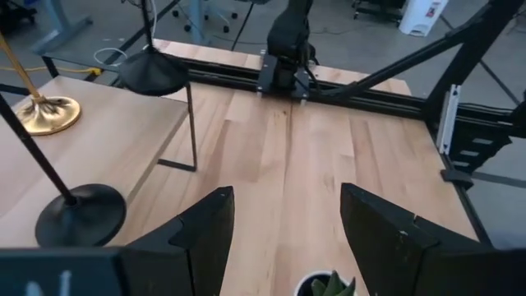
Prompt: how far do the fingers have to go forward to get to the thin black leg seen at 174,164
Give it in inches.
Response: 13.2 in

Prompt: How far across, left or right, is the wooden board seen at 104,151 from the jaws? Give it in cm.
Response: left 18.6 cm

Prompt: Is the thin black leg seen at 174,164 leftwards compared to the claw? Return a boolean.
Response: true

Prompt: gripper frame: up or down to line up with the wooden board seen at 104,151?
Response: down

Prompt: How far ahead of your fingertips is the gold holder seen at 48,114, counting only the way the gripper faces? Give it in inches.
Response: 7.7 in

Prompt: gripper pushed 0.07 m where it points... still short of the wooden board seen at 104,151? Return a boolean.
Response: true

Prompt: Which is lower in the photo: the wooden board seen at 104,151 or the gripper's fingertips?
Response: the gripper's fingertips

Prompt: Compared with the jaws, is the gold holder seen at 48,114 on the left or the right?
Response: left

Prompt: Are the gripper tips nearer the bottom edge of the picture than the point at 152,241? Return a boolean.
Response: false

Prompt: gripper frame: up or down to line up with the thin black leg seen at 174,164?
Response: down

